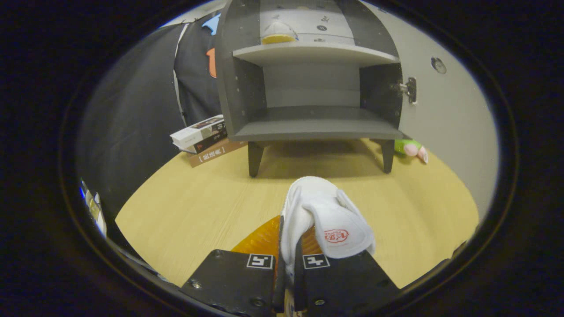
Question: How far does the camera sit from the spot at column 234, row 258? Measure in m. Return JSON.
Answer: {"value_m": 0.070}

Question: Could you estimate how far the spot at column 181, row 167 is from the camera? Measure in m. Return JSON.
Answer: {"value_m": 0.256}

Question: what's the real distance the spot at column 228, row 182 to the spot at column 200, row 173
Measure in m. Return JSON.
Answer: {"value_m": 0.075}

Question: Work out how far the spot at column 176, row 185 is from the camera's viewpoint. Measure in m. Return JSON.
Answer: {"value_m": 0.210}

